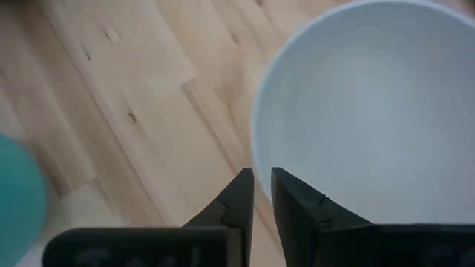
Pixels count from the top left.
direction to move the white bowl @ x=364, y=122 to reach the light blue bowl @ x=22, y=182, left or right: left
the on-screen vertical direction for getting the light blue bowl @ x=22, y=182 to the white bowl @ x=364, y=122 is up
